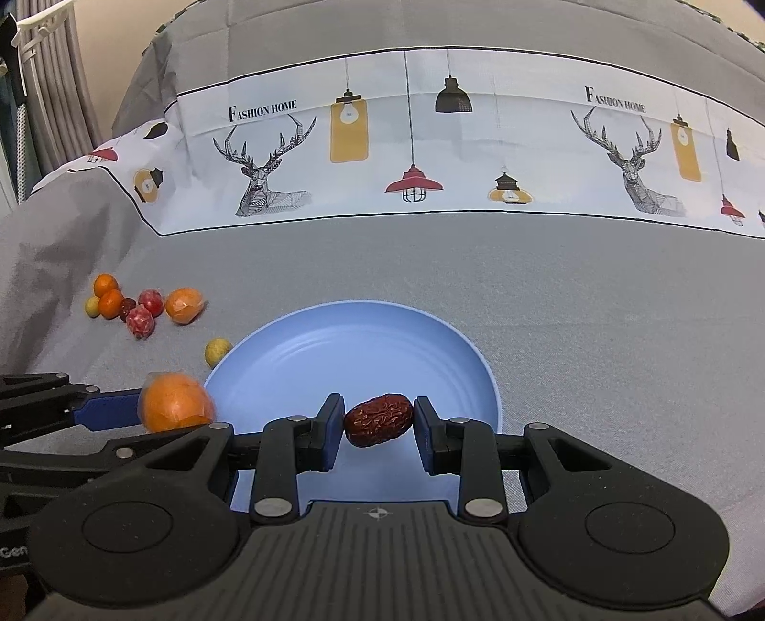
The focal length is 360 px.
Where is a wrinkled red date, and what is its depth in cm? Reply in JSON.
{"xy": [381, 419], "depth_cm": 13.7}
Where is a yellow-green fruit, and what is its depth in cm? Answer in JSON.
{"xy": [216, 347], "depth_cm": 27.2}
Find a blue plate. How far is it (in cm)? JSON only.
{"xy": [362, 350], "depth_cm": 27.6}
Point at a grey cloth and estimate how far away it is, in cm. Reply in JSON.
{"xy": [617, 333], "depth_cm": 26.4}
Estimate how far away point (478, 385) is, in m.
0.226
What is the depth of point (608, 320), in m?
0.276
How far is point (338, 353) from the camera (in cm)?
27.7
